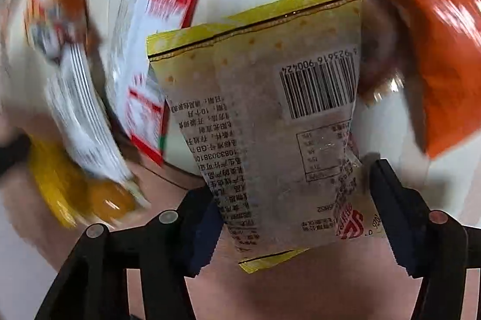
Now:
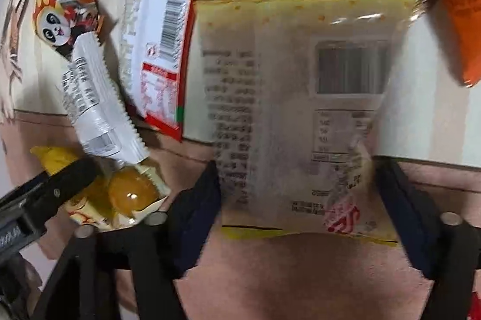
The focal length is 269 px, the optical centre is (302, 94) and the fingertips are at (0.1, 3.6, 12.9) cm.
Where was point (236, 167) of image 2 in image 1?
[238, 209]
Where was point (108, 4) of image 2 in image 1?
[99, 19]
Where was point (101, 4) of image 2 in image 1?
[92, 19]
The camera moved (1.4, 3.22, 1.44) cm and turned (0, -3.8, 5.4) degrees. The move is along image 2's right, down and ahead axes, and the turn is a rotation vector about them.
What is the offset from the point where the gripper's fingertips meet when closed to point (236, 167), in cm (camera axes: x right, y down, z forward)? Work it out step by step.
In image 1: (238, 209)
Lens distortion: too large to triangulate
Depth ≈ 11.1 cm
Right of the camera ≈ -2.8 cm
Down from the camera ≈ 3.2 cm
Offset = (right, down, depth) - fingertips = (-2.8, 3.2, 11.1) - (0.1, 3.6, 12.9) = (-2.9, -0.4, -1.8) cm
Between the fingers? maybe
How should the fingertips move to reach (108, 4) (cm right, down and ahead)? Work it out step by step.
In image 1: (99, 19)
Lens distortion: too large to triangulate
Depth ≈ 14.0 cm
Right of the camera ≈ -13.2 cm
Down from the camera ≈ -6.2 cm
Offset = (right, down, depth) - fingertips = (-13.2, -6.2, 14.0) - (0.1, 3.6, 12.9) = (-13.3, -9.8, 1.1) cm
Between the fingers? no
